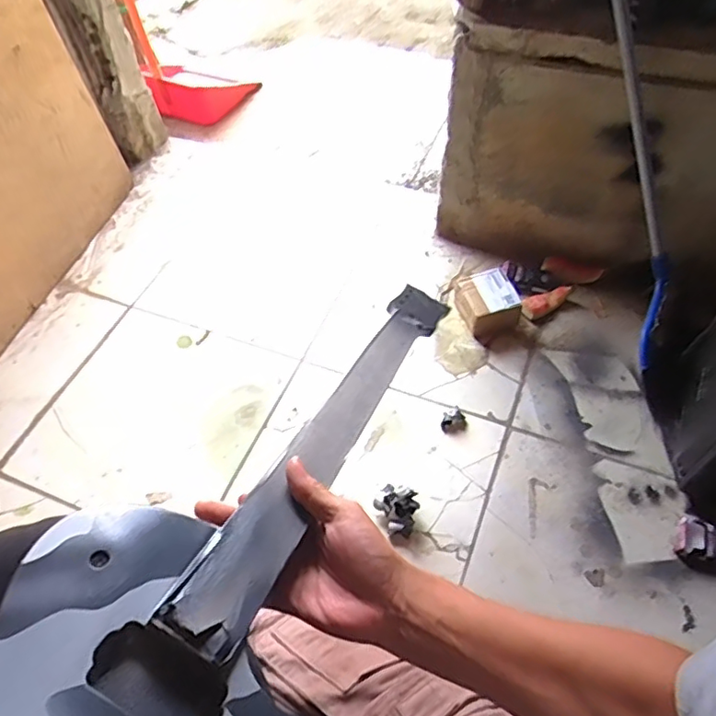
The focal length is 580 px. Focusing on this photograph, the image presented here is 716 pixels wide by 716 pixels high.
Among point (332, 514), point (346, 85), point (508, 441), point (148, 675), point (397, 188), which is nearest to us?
point (148, 675)

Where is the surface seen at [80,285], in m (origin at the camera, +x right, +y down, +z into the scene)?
(-0.597, -0.156, 1.246)

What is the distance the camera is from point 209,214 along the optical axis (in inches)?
54.16

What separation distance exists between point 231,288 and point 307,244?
0.201 m

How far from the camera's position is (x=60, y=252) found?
1.248 metres

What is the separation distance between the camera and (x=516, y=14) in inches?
36.70

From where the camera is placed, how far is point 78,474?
0.992 m

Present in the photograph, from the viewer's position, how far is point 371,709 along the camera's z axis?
516mm

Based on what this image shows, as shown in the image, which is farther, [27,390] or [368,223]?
[368,223]

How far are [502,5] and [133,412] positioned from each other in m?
0.932

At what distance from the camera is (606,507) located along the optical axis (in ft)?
2.978

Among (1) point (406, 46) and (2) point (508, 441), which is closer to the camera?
(2) point (508, 441)

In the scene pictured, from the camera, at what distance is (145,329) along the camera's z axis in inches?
45.93

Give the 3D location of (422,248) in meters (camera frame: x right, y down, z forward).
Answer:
(0.140, -0.235, 1.249)

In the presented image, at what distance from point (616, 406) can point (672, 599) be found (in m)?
0.317

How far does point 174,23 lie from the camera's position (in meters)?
2.045

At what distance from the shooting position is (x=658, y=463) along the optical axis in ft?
3.065

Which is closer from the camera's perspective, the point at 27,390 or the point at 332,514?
the point at 332,514

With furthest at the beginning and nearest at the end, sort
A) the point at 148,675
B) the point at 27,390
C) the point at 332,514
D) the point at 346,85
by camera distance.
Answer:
the point at 346,85
the point at 27,390
the point at 332,514
the point at 148,675

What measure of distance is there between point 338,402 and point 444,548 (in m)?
0.438

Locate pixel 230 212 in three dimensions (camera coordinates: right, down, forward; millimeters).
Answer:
(-304, -347, 1379)

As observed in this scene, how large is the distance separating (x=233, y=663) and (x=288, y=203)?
117.3cm

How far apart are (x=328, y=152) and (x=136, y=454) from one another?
3.007 feet
